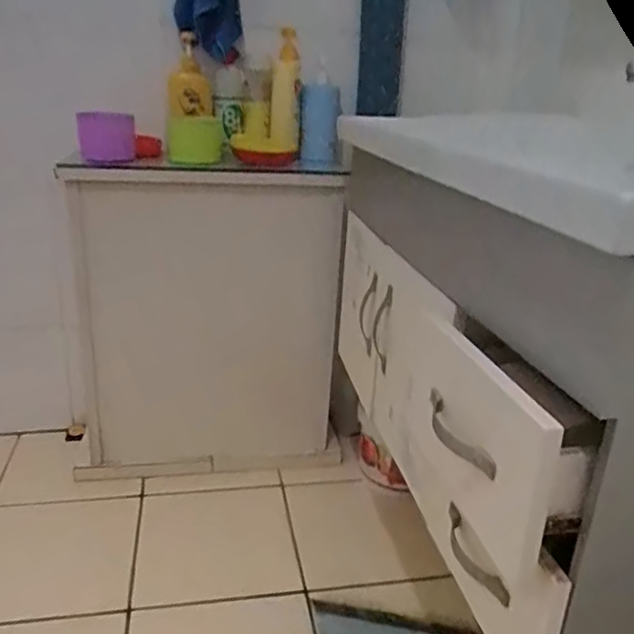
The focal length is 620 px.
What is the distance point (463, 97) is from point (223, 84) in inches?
21.88

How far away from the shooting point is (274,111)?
52.52 inches

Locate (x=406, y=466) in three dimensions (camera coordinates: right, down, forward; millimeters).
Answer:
(131, 217, 896)

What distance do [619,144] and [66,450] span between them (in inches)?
54.45

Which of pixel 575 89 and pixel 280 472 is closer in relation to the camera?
pixel 575 89

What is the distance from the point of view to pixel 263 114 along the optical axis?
1.348 meters

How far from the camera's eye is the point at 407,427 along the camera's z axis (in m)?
0.904

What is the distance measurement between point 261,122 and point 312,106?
0.430 feet

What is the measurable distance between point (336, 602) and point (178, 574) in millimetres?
354

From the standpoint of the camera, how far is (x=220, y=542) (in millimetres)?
1331

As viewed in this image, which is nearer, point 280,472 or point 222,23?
point 222,23

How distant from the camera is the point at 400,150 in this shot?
1.138 meters

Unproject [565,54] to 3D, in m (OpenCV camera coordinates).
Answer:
(0.514, -0.545, 1.279)

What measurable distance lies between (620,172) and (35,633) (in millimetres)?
1224

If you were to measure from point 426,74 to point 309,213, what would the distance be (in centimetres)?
41.5

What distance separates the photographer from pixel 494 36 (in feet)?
4.525

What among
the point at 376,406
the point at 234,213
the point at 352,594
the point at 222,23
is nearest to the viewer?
the point at 376,406

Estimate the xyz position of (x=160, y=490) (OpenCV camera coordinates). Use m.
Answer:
(-0.358, 0.395, 1.409)

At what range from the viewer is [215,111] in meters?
1.269

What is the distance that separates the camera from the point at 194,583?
1.253 meters

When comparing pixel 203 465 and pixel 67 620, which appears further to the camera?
pixel 203 465

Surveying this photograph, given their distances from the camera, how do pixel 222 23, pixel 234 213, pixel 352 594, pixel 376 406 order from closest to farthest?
pixel 376 406
pixel 352 594
pixel 222 23
pixel 234 213

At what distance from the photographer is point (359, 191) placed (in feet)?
3.958
